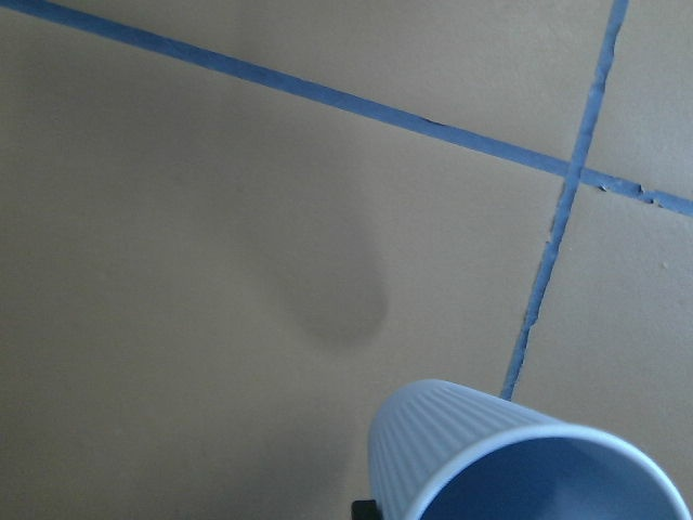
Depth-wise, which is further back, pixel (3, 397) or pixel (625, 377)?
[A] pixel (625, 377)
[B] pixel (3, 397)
A
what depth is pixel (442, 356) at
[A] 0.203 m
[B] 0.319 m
B
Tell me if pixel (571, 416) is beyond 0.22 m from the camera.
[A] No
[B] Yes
B
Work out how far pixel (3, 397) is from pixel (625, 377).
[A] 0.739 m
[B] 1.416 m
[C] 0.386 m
C
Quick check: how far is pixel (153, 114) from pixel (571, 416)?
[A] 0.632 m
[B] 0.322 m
B
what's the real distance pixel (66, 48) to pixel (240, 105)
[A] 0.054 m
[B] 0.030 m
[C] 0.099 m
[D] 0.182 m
C
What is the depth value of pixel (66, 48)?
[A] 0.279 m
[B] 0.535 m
A
